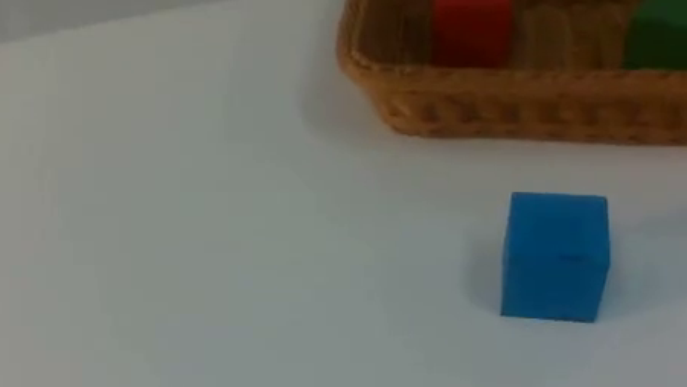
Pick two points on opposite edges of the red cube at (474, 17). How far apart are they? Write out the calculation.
Actual size: about 5.0 cm
Edges: (433, 17), (512, 17)
Apparent size = 512 - 433 = 79 px
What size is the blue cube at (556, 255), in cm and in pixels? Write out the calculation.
Actual size: about 6.6 cm
Edges: (552, 319), (561, 195)
Apparent size = sqrt((561 - 552)^2 + (319 - 195)^2) = 124 px
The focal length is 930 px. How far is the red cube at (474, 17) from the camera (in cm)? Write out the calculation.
Depth = focal length * actual size / apparent size = 930 * 5.0 / 79 = 58.9 cm
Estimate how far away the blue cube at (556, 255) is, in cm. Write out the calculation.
Depth = focal length * actual size / apparent size = 930 * 6.6 / 124 = 49.5 cm
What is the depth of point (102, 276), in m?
0.549
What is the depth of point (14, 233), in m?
0.579
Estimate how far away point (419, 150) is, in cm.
60.4
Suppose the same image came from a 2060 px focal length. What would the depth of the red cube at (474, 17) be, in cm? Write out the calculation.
Depth = focal length * actual size / apparent size = 2060 * 5.0 / 79 = 130.4 cm
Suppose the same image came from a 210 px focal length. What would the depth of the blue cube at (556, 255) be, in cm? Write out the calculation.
Depth = focal length * actual size / apparent size = 210 * 6.6 / 124 = 11.2 cm
